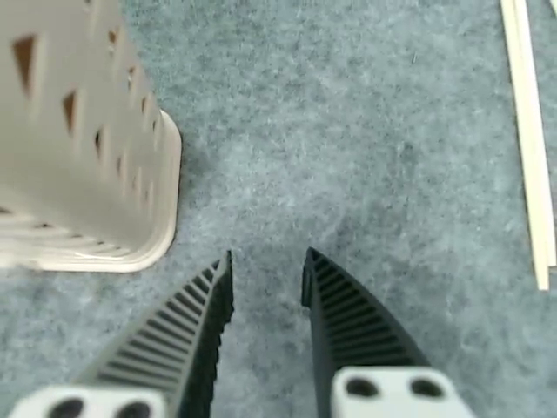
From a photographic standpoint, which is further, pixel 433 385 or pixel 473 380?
pixel 473 380

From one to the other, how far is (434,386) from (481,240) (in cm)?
10.7

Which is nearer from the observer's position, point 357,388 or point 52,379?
point 357,388

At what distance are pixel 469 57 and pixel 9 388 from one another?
0.778 feet

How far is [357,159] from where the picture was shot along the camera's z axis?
171mm

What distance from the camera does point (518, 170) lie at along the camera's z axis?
17.1 cm

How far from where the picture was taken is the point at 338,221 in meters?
0.165

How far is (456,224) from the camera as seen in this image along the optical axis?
0.545 ft

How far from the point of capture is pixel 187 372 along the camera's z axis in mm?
82

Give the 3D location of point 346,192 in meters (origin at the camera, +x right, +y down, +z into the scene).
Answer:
(0.030, -0.008, 0.168)

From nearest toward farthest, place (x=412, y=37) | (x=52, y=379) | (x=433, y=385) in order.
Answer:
(x=433, y=385) < (x=52, y=379) < (x=412, y=37)

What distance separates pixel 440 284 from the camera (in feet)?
0.528

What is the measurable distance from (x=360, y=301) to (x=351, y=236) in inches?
2.39

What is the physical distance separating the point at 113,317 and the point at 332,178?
0.105 m

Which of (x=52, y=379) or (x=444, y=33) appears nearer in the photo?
(x=52, y=379)

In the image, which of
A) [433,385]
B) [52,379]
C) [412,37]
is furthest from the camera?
[412,37]

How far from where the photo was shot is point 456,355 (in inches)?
6.11

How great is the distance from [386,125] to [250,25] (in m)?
0.079

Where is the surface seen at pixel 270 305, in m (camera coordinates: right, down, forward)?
(-0.003, 0.037, 0.156)

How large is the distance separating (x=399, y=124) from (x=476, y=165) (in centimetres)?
3.8

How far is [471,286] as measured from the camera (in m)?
0.161

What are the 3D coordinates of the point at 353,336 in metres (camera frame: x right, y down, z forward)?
(0.018, 0.029, 0.092)

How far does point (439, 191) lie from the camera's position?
169 mm
